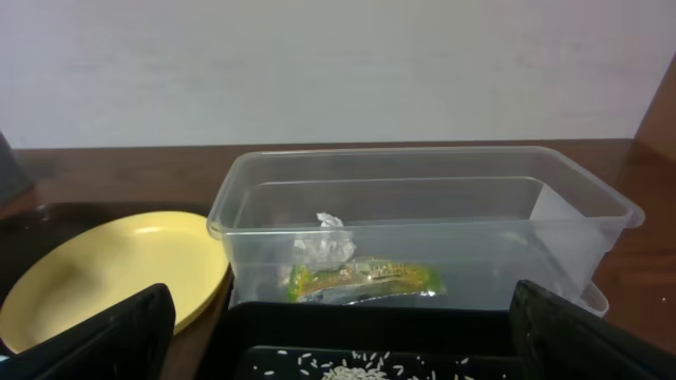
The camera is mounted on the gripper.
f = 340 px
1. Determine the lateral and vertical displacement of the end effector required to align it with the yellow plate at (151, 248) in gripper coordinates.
Left: 20.0 centimeters, then down: 14.1 centimeters
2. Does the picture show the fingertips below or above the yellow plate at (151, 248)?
Below
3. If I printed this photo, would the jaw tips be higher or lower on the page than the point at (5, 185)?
Lower
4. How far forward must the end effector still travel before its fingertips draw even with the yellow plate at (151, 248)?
Roughly 23.5 centimeters
